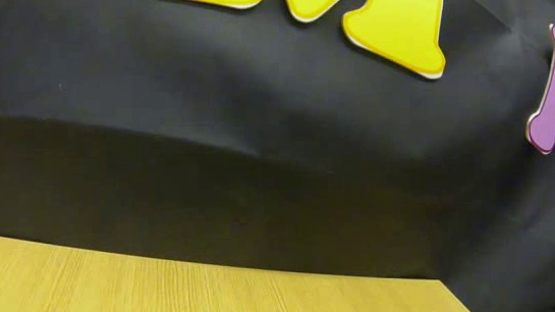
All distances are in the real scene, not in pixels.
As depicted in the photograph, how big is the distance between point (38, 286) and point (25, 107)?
0.202 meters

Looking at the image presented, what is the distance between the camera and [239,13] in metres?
0.277

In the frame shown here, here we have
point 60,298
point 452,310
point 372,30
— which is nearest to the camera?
point 60,298

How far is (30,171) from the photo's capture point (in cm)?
25.3

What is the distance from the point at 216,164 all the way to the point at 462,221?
15.08 inches

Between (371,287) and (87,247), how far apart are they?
41.0 centimetres

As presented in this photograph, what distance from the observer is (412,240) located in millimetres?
455

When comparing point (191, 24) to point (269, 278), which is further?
point (269, 278)

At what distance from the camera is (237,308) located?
1.019ft

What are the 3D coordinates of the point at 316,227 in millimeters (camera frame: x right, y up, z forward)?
(49, -99, 392)

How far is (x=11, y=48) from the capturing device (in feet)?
0.712

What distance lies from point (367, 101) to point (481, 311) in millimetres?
539

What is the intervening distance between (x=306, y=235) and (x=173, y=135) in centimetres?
21.3

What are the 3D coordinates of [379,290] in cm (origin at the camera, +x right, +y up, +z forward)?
(16.5, -22.3, 44.7)

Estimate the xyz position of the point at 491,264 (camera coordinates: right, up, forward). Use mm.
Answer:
(388, -180, 458)

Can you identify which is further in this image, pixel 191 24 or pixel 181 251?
pixel 181 251

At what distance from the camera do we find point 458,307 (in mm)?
464

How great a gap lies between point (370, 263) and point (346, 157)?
0.220 meters

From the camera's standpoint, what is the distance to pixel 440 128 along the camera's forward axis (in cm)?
37.8

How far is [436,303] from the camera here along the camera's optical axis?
0.458m

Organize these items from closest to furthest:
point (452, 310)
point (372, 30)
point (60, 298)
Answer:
1. point (60, 298)
2. point (372, 30)
3. point (452, 310)

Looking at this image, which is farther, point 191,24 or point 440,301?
point 440,301

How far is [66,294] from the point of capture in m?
0.240
